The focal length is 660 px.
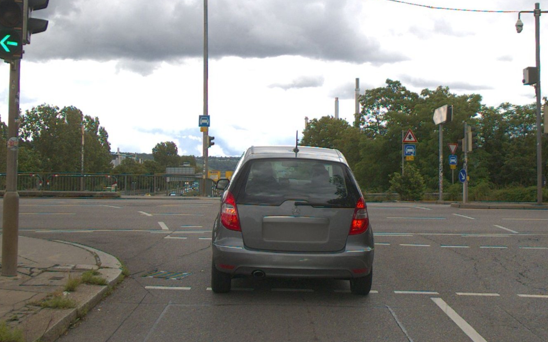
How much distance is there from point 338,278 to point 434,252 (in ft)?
14.9

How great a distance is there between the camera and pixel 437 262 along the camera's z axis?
9.61 m

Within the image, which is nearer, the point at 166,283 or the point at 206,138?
the point at 166,283

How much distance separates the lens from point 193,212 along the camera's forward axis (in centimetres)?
1691

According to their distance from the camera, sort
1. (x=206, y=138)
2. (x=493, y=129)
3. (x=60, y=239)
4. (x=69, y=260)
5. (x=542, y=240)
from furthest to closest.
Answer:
(x=493, y=129), (x=206, y=138), (x=542, y=240), (x=60, y=239), (x=69, y=260)

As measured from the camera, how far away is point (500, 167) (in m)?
44.7

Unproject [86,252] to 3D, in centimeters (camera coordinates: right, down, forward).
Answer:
(-250, 104, 906)

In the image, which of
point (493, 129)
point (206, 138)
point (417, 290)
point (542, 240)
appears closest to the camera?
point (417, 290)

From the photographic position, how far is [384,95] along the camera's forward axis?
212 feet

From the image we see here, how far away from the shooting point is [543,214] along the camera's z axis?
58.2 ft

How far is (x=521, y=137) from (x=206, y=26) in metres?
23.3

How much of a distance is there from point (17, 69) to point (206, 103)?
31.1 m

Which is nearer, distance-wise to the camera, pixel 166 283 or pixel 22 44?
pixel 22 44

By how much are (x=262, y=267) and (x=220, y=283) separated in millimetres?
530

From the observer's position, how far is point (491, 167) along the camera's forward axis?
45.8 metres

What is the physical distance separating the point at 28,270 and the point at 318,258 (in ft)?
11.5

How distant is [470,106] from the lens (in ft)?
159

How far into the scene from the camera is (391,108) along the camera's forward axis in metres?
63.3

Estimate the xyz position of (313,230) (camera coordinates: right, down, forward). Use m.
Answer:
(0.40, 0.56, 6.63)

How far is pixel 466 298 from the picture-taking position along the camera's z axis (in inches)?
287

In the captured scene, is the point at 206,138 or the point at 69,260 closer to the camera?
the point at 69,260

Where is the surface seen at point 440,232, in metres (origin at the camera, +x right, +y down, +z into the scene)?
(3.35, 1.19, 13.28)

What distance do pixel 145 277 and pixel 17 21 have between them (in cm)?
314
